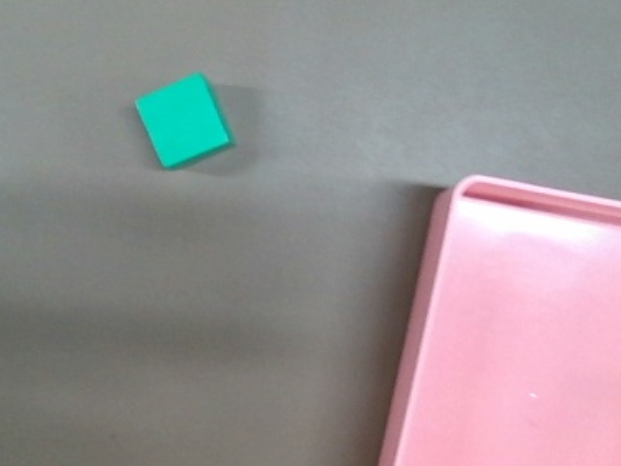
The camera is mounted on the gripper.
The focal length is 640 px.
<question>Pushed sideways the long way to the frame's border, which border does the pink bin @ (602,354) hit, left or right?</question>
<answer>left</answer>
<question>If the green cube @ (185,121) is the target, which direction of camera turn would worsen the aim, right or left?</question>
<answer>right</answer>
